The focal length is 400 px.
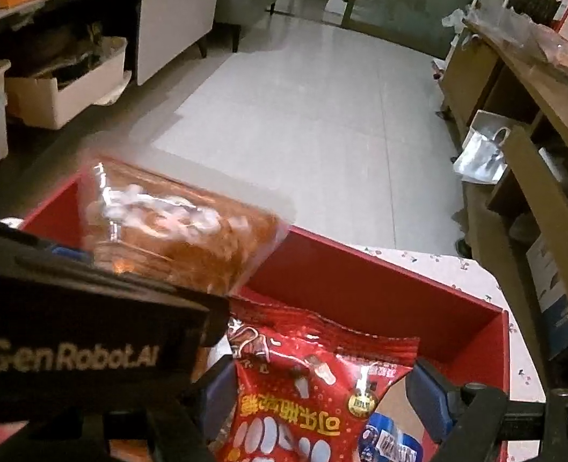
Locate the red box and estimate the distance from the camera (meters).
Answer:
[372,291], 0.230 meters

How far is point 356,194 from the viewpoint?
874 millimetres

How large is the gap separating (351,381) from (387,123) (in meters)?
1.17

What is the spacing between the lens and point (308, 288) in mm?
246

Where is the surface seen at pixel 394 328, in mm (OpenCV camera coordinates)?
(70, 61, 241)

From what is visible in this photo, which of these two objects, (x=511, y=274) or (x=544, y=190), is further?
(x=511, y=274)

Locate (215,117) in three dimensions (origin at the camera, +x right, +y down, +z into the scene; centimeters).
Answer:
(-18.3, -30.1, 102.0)

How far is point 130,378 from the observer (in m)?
0.06

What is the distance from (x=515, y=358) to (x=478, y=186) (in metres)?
0.57

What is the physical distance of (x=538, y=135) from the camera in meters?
0.57

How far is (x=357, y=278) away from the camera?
22.9 cm

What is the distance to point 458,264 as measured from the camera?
33.5 centimetres

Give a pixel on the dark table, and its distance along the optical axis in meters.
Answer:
(66, 1), 0.481 meters

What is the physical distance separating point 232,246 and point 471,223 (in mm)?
645

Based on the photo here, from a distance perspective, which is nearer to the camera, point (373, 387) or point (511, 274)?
point (373, 387)

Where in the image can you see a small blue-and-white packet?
(391,444)

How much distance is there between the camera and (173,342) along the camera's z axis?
6.7 centimetres

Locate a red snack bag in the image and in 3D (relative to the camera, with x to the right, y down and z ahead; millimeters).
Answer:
[313, 398], at (9, 55, 124)

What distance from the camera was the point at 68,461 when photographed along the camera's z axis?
0.05 meters

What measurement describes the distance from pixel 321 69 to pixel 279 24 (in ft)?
2.20

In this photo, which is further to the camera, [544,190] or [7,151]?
[7,151]
